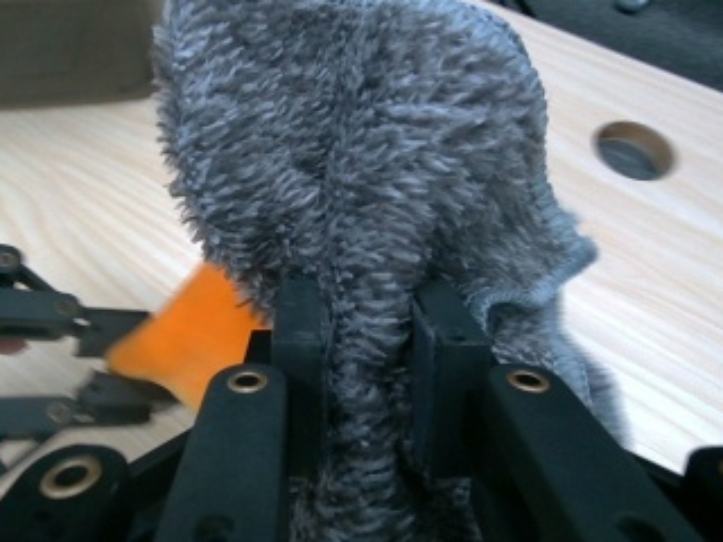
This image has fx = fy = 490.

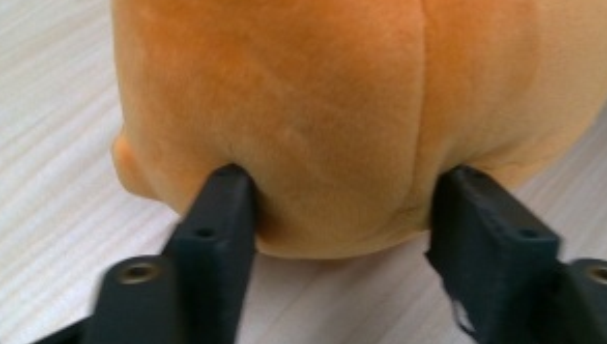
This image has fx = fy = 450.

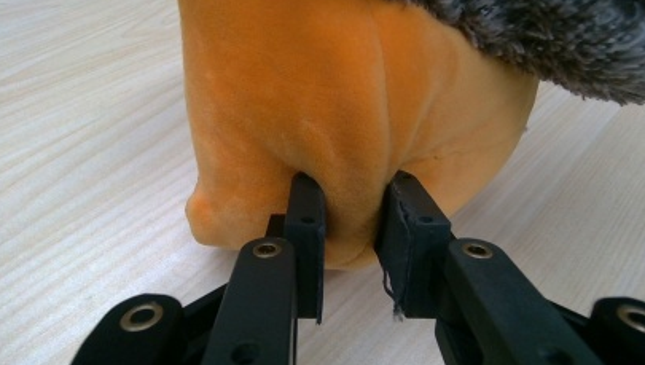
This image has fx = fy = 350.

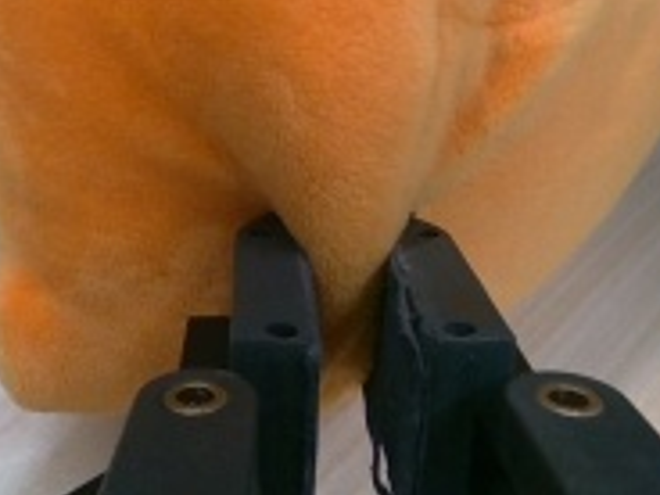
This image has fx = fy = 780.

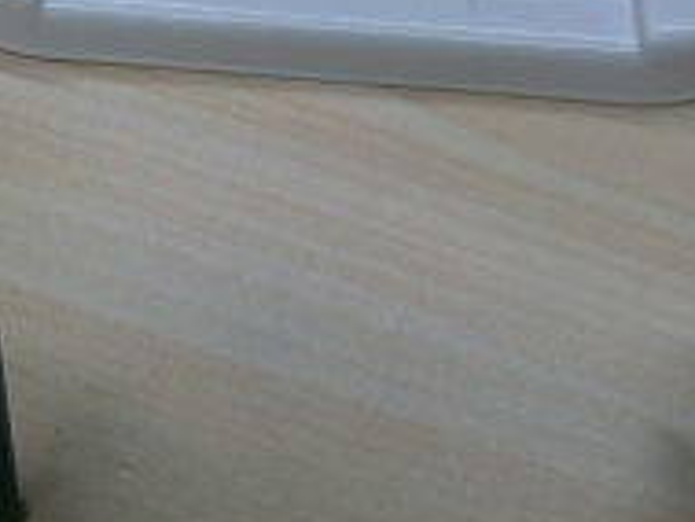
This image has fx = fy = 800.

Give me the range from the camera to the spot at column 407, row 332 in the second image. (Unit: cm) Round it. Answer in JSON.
{"estimate_cm": 14}
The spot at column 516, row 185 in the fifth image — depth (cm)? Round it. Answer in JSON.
{"estimate_cm": 12}
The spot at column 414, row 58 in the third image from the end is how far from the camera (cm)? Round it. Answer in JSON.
{"estimate_cm": 9}
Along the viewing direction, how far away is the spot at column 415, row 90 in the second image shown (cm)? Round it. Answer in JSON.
{"estimate_cm": 9}
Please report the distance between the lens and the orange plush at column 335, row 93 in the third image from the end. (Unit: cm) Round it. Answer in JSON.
{"estimate_cm": 9}
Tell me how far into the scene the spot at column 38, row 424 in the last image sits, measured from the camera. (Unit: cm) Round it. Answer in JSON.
{"estimate_cm": 10}
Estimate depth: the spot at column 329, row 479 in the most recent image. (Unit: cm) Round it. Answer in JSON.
{"estimate_cm": 10}
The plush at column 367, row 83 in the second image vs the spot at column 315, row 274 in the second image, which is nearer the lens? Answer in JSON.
{"estimate": "plush at column 367, row 83 in the second image"}
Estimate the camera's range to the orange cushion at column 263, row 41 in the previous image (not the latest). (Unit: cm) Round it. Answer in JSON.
{"estimate_cm": 9}
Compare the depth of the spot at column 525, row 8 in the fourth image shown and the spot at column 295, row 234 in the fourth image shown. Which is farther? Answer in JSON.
{"estimate": "spot at column 525, row 8 in the fourth image shown"}
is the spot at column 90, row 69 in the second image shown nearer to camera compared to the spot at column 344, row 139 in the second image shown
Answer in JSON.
{"estimate": false}
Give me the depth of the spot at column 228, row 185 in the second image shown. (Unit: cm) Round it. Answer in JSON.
{"estimate_cm": 9}
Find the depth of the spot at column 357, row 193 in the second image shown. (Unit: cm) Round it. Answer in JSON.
{"estimate_cm": 9}
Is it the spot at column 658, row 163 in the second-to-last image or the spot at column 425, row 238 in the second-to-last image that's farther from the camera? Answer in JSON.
{"estimate": "spot at column 658, row 163 in the second-to-last image"}
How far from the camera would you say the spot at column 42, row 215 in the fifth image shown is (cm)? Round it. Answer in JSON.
{"estimate_cm": 12}
